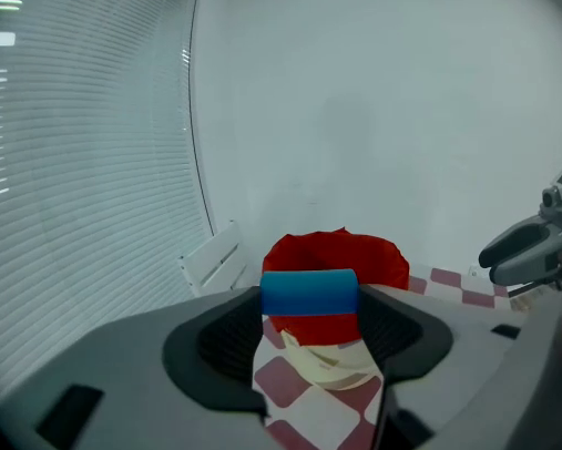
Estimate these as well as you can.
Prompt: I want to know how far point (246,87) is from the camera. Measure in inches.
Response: Its depth is about 27.8 inches.

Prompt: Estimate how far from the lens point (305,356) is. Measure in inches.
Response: Somewhere near 6.8 inches.

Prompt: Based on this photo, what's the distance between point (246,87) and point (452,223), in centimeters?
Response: Estimated: 128.5 centimeters.

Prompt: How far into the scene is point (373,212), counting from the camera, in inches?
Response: It's roughly 28.4 inches from the lens.

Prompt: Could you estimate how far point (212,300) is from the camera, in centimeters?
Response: About 7.2 centimeters from the camera.

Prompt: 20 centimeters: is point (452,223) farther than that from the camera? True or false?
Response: true

